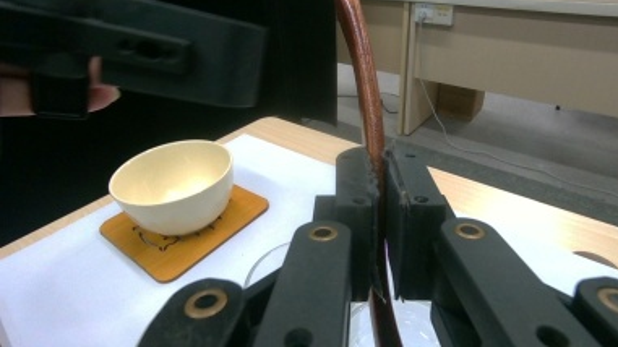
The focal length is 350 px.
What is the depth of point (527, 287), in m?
0.05
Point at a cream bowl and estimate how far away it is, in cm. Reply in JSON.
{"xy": [171, 187], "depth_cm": 41.9}
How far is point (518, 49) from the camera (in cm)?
140.1
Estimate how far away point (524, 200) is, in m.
0.44
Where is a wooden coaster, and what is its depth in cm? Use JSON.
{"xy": [166, 255], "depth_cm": 35.2}
